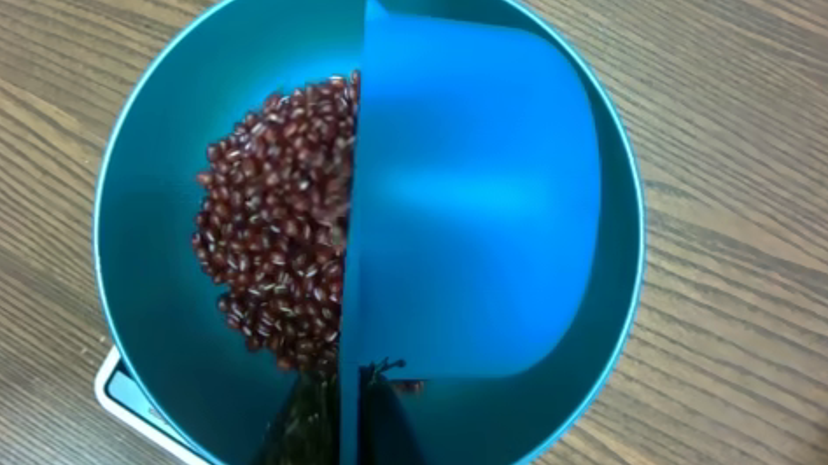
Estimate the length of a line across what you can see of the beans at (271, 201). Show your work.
Physical size ≈ 9.6 cm
Edges: (261, 348), (280, 94)
Size in pixels = sqrt((280 - 261)^2 + (348 - 94)^2) = 255 px
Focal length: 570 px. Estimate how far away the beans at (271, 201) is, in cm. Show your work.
Depth = focal length * physical size / size in pixels = 570 * 9.6 / 255 = 21.5 cm
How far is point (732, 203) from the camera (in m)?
0.264
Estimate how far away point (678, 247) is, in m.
0.264
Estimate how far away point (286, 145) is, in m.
0.213
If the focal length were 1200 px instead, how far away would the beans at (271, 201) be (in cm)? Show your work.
Depth = focal length * physical size / size in pixels = 1200 * 9.6 / 255 = 45.2 cm
